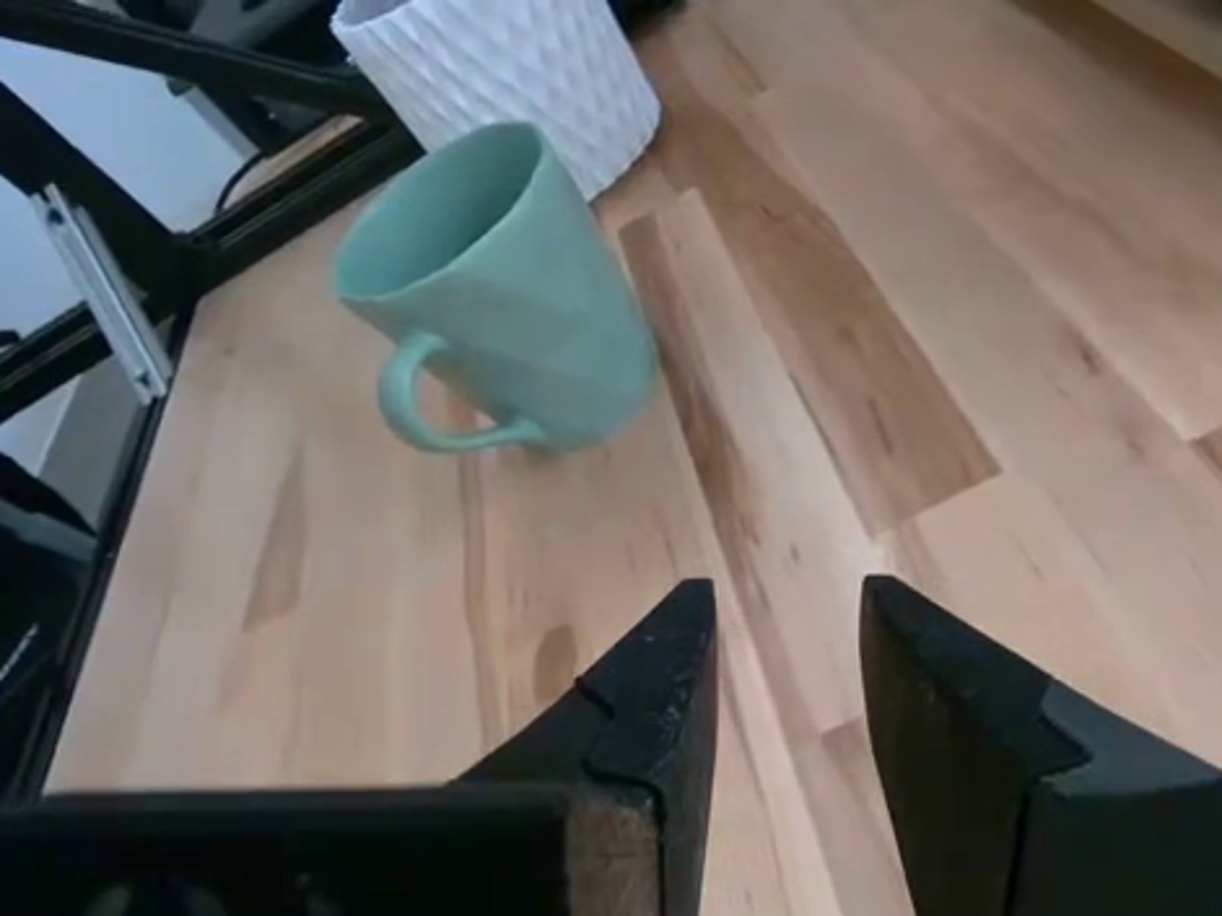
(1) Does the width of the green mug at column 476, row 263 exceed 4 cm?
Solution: yes
